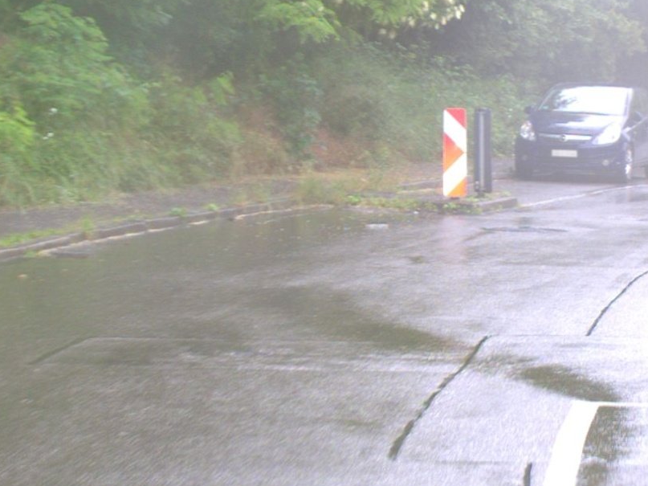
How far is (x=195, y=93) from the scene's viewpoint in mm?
31592

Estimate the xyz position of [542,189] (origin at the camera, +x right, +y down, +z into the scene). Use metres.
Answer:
(2.92, -0.72, 36.80)

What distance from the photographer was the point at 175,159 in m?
30.4

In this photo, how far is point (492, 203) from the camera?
102 feet

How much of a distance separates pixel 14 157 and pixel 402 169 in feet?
26.0

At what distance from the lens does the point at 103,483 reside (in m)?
10.5

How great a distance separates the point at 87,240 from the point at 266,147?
10.2 metres

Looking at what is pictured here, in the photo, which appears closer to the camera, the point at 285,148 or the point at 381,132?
the point at 285,148

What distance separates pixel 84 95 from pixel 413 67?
56.0 feet

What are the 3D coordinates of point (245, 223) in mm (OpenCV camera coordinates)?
(-939, -228, 32694)

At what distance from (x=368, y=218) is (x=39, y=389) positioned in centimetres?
1793

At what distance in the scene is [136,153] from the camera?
29.3 metres

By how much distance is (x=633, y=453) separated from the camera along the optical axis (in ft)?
37.7

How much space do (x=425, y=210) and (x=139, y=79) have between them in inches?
152

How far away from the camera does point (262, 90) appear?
114 ft

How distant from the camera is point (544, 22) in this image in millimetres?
47684

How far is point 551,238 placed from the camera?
2632cm

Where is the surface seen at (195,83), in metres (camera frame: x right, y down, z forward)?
(-1.48, -1.81, 31.65)

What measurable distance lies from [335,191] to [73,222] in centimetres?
639
